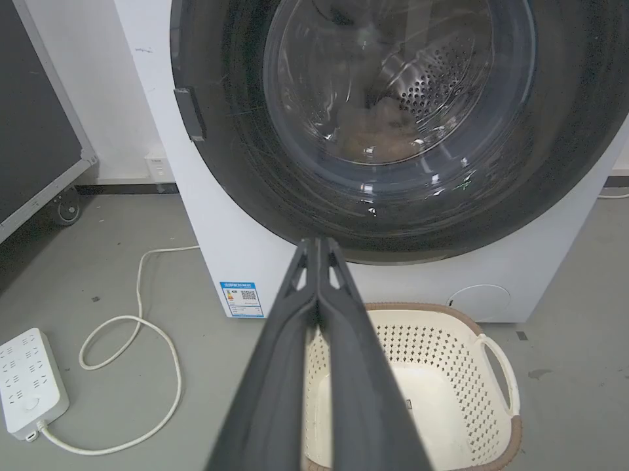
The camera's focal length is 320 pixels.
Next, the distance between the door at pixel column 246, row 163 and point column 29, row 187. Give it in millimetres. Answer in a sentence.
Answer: Measured in 3D, the distance from the door at pixel column 246, row 163 to point column 29, row 187 is 845 millimeters.
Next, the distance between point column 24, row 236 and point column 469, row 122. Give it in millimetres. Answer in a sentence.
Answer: Measured in 3D, the distance from point column 24, row 236 to point column 469, row 122 is 1364 millimeters.
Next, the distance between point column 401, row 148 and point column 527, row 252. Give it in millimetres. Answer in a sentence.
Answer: Measured in 3D, the distance from point column 401, row 148 to point column 527, row 252 is 272 millimeters.
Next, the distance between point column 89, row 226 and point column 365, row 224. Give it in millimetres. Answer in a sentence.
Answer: Measured in 3D, the distance from point column 89, row 226 to point column 365, row 224 is 1045 millimeters.
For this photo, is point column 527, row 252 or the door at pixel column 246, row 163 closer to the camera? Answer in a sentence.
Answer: For point column 527, row 252 versus the door at pixel column 246, row 163, closer to the camera is the door at pixel column 246, row 163.
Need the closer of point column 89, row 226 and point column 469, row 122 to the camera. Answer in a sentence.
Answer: Point column 89, row 226 and point column 469, row 122 differ in depth, and the closer of them is point column 469, row 122.
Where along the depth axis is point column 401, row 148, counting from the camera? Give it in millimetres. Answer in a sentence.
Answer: The camera is separated from point column 401, row 148 by 445 millimeters.
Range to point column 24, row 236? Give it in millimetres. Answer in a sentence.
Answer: The distance between the lens and point column 24, row 236 is 1068 millimeters.
